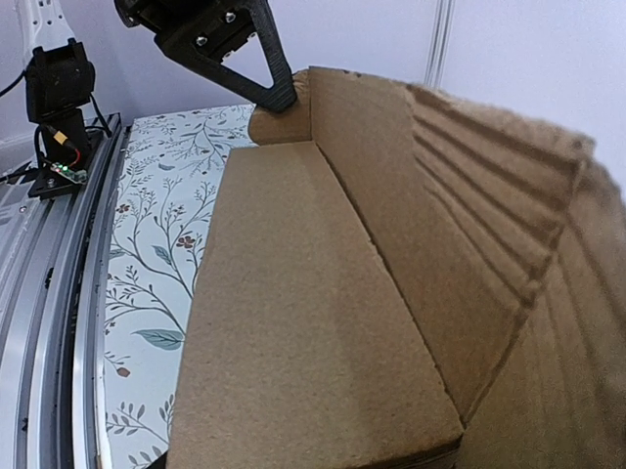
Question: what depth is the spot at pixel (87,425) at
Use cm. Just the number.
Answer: 13.8

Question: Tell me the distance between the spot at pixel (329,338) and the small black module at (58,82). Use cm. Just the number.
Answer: 40.4

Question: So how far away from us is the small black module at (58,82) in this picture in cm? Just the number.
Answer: 27.1

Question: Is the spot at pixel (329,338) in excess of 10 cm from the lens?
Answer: no

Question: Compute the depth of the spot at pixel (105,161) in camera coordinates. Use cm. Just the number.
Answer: 37.3

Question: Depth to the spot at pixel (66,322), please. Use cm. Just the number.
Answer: 18.5

